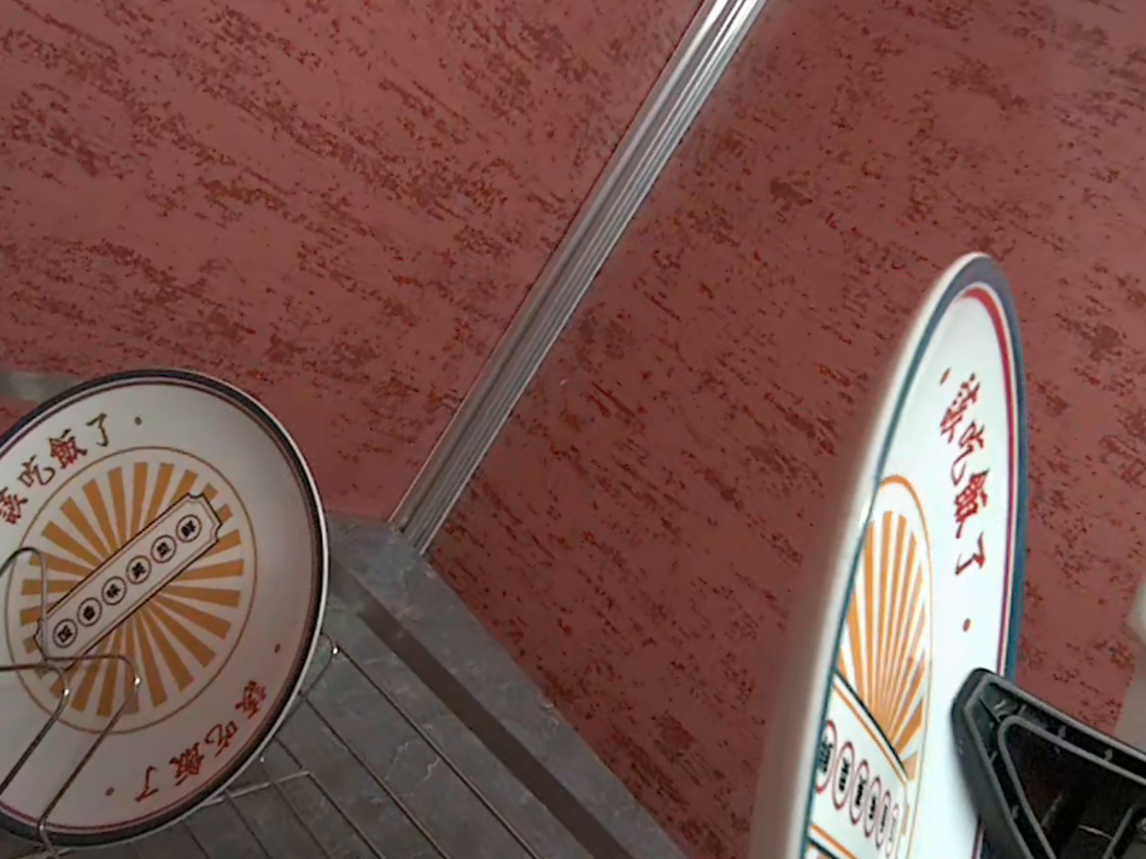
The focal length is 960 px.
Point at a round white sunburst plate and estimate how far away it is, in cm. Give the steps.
Location: (121, 624)
Edge pixels: (103, 840), (142, 372)
Apparent span = sqrt((142 - 103)**2 + (840 - 372)**2) = 470 px
True span ~ 17.8 cm
Depth = focal length * true span / apparent span = 960 * 17.8 / 470 = 36.4 cm
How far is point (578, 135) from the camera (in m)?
0.846
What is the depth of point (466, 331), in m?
0.891
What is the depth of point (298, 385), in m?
0.786
